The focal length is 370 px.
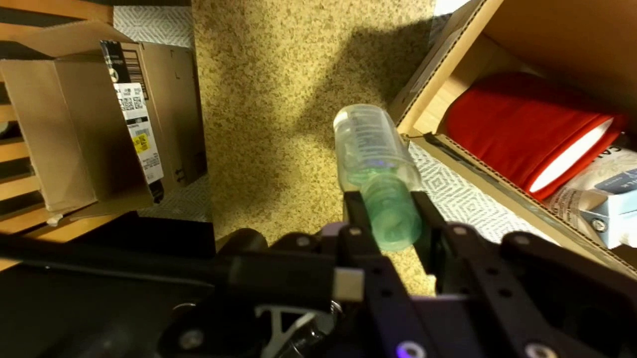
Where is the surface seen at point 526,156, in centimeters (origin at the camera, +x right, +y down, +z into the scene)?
(23.5, -2.7, 41.9)

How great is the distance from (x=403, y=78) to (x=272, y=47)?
205 millimetres

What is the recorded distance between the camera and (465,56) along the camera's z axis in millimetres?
513

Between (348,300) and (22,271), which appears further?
(22,271)

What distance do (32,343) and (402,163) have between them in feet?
3.385

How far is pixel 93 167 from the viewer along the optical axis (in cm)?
66.1

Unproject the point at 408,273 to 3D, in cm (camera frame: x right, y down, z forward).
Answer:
(15.4, 16.5, 64.4)

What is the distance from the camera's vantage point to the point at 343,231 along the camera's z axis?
5.01 inches

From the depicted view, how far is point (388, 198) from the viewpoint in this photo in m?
0.151

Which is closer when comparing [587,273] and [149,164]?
[587,273]

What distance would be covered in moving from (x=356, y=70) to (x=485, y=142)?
21.6 cm

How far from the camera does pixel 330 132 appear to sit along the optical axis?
0.588 meters

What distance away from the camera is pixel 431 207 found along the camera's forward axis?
0.500ft

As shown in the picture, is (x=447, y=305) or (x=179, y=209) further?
(x=179, y=209)

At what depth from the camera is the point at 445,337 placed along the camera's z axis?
84mm

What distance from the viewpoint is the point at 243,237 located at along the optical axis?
2.092 ft

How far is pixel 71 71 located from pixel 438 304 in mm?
731

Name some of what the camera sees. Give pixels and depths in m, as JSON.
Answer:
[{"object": "bottle", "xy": [366, 139], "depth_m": 0.191}, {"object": "soft-napped red cloth", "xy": [522, 125], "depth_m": 0.437}]
